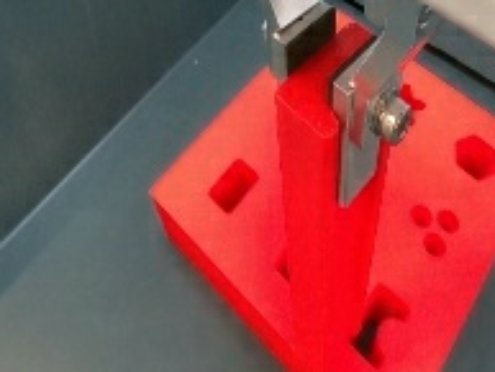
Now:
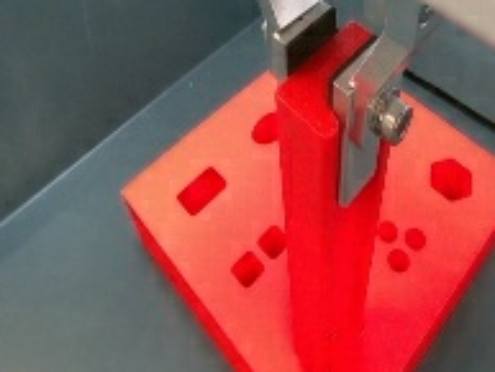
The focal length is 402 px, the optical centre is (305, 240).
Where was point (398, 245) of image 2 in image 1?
[433, 228]
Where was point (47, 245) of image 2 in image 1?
[69, 248]
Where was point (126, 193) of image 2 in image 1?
[155, 192]
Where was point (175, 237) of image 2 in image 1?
[213, 237]
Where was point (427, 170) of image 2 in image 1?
[452, 149]
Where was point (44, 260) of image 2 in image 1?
[69, 264]
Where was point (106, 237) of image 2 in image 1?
[129, 234]
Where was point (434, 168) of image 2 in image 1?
[459, 146]
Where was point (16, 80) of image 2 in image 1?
[21, 78]
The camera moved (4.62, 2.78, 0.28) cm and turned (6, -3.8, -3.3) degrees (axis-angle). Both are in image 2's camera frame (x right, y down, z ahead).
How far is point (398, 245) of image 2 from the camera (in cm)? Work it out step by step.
Same point in image 1: (433, 228)
Lens distortion: small
Without the rotation = (433, 228) rotated by (-6, 3.8, 3.3) degrees = (463, 279)
Shift in x = 463 - 398 = 65 px
Pixels from centre = 463 - 305 = 158 px
Depth = (focal length × move right - pixels from centre × move ahead) / shift = (402 × 4.62 - 158 × 0.28) / 65 = (1857.24 - 44.24) / 65 = 1813 / 65 = 27.9 cm
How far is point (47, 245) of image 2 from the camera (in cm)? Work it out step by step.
Same point in image 1: (69, 248)
Lens distortion: small
Without the rotation = (69, 248) rotated by (-6, 3.8, 3.3) degrees = (101, 277)
Shift in x = 101 - 47 = 54 px
Pixels from centre = 101 - 305 = -204 px
Depth = (focal length × move right - pixels from centre × move ahead) / shift = (402 × 4.62 - (-204) × 0.28) / 54 = (1857.24 - (-57.12)) / 54 = 1914.36 / 54 = 35.5 cm
